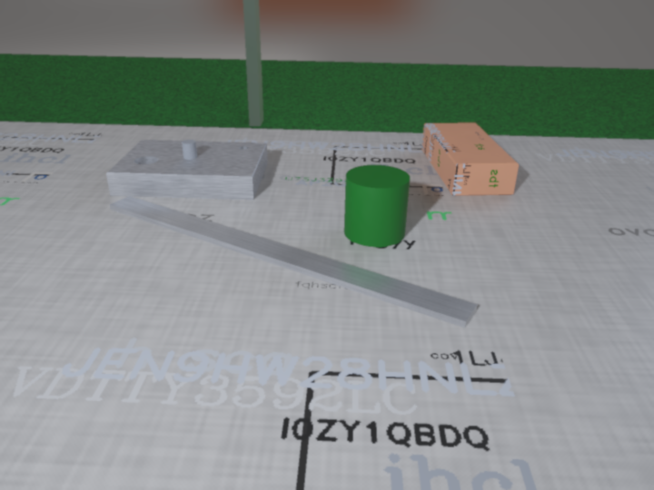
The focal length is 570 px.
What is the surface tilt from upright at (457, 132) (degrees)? 90
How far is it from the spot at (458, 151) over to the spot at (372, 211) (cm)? 10.5
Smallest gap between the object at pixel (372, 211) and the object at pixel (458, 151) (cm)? 5.4
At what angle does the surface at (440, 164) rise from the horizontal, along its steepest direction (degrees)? 90
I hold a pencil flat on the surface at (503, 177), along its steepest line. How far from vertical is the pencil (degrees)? 0
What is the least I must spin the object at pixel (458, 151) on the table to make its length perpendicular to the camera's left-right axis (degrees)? 5
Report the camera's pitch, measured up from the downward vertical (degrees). 62
